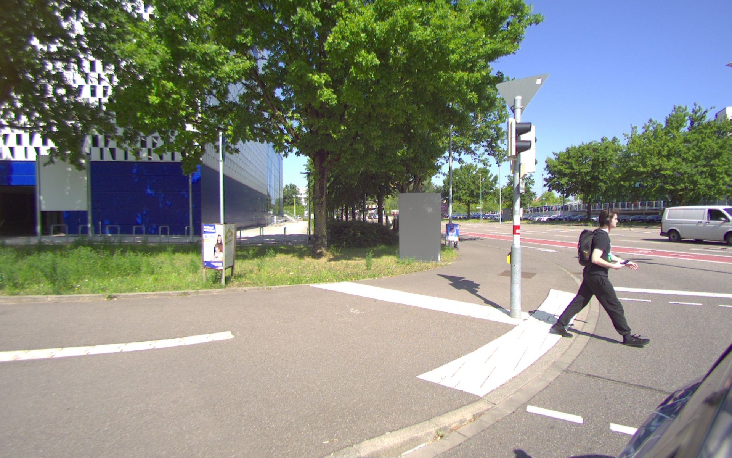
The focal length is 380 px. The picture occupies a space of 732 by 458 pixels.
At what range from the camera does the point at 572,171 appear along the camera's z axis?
54.9m

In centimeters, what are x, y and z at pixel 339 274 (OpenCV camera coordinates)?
(-55, 121, 956)

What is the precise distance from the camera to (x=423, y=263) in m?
12.1

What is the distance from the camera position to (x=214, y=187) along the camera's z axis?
2884 centimetres

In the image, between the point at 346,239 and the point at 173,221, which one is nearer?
the point at 346,239

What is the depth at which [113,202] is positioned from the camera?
24.4 metres

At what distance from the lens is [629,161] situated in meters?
43.6

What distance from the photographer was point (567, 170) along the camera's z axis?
50.2m

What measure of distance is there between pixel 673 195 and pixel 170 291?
170ft

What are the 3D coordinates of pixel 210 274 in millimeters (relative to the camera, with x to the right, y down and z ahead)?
(-3475, 1104, 8744)

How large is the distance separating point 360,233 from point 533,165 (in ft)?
44.4

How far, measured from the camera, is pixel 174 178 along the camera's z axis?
24867mm

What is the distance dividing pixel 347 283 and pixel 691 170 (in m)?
43.3

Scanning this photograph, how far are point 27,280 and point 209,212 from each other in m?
19.9

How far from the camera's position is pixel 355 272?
394 inches

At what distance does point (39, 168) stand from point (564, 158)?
2169 inches

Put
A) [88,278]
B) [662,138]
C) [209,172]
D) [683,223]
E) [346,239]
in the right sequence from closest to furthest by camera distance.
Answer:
1. [88,278]
2. [346,239]
3. [683,223]
4. [209,172]
5. [662,138]

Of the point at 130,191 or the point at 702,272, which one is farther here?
the point at 130,191

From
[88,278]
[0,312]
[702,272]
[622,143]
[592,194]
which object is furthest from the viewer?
[592,194]

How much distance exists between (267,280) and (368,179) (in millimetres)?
24012

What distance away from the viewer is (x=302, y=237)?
2576 cm

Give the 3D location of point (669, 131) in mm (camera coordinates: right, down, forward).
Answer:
(33277, -9616, 40808)

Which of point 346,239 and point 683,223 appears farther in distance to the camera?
point 683,223
